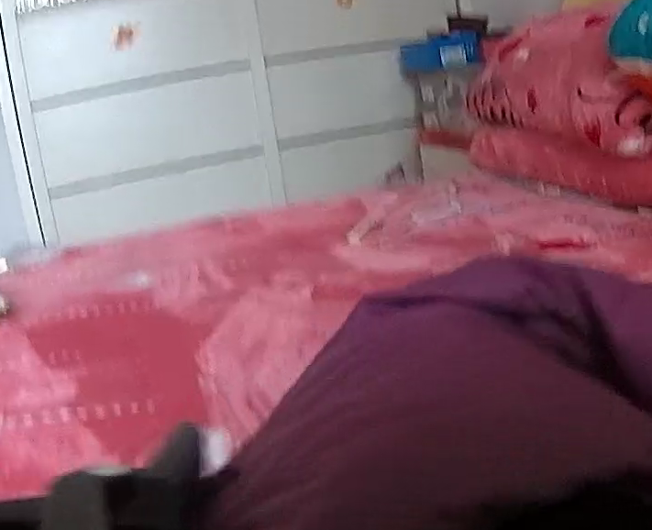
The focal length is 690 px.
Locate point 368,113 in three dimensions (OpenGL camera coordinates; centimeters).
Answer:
(15.1, 53.3, -238.8)

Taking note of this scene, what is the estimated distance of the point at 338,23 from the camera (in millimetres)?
2286

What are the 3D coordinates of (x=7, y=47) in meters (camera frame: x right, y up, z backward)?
(-1.039, 0.730, -2.027)

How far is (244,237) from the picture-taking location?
1.174m

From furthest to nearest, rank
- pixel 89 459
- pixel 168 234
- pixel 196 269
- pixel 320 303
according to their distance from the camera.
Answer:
pixel 168 234
pixel 196 269
pixel 320 303
pixel 89 459

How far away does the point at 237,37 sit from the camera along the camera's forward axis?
221.1cm

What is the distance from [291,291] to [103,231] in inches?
61.37

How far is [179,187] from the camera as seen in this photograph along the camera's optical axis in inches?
89.58

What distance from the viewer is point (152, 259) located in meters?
1.111

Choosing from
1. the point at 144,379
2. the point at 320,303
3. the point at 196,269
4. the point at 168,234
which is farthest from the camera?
the point at 168,234

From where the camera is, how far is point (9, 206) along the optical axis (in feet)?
7.539

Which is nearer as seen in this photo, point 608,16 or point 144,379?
point 144,379

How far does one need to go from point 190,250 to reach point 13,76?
137.8 cm

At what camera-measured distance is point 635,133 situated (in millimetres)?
962

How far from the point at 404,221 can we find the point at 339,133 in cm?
129.2

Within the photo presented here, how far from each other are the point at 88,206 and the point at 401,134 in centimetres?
112.1

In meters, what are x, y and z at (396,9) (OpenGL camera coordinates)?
(0.258, 0.905, -2.328)

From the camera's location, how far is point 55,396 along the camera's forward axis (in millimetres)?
623

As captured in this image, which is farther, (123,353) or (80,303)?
(80,303)

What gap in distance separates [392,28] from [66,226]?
1.325m

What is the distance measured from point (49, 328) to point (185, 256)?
0.324 meters

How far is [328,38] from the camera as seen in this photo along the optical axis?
2.291 metres
